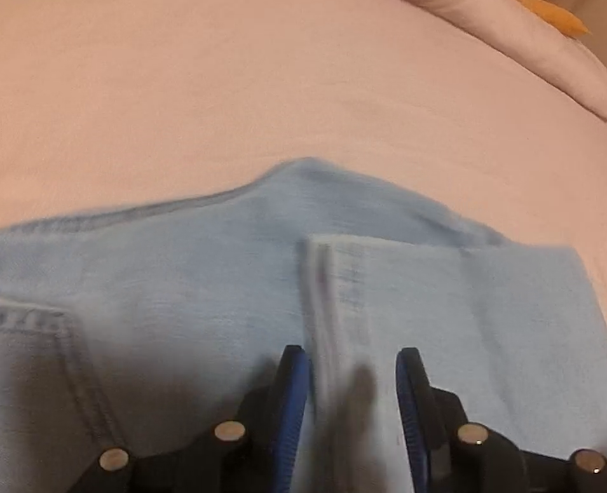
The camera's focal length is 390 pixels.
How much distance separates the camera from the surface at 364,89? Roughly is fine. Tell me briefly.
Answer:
Around 10 inches.
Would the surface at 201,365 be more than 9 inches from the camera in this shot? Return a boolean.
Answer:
False
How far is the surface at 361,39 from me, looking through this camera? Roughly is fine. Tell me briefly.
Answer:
11 inches.
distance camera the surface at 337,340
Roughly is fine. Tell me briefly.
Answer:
Maybe 5 inches.
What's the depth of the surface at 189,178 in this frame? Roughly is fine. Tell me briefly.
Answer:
Around 6 inches.
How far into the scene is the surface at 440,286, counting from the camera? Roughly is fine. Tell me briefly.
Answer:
Approximately 6 inches.
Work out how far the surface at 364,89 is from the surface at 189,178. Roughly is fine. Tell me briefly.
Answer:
Somewhere around 6 inches.
